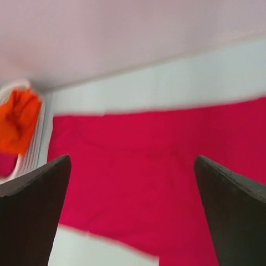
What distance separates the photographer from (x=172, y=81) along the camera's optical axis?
532 millimetres

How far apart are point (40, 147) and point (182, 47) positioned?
542 millimetres

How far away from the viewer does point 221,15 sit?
425mm

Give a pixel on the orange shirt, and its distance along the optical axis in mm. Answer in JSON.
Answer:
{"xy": [9, 125], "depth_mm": 659}

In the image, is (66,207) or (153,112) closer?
(153,112)

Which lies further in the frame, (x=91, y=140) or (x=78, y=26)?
(x=91, y=140)

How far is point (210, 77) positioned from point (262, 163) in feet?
0.697

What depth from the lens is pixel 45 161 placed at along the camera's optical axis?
27.52 inches

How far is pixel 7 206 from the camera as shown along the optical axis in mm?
76

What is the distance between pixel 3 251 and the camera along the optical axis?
0.075 meters

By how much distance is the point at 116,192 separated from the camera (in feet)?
1.757

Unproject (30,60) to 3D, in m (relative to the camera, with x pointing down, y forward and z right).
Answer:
(-0.207, 0.617, -0.294)

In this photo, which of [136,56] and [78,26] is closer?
[78,26]

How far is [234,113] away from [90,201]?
41.0 centimetres

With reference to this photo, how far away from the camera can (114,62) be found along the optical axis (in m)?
0.604

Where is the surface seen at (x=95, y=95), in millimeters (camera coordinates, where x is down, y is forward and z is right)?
(-110, 652, -111)

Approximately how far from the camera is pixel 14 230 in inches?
3.16

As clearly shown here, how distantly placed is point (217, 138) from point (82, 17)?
374 mm
